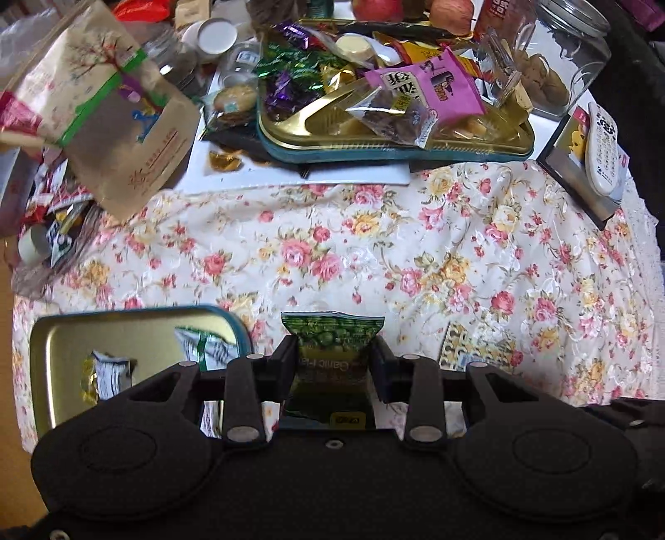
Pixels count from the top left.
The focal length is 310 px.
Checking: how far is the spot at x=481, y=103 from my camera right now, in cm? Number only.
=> 25.4
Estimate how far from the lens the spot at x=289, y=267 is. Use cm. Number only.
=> 27.8
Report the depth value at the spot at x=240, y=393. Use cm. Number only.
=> 7.9
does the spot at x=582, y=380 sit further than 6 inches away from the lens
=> yes
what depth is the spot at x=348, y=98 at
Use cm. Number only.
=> 23.4
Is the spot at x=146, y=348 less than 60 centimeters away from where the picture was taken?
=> yes
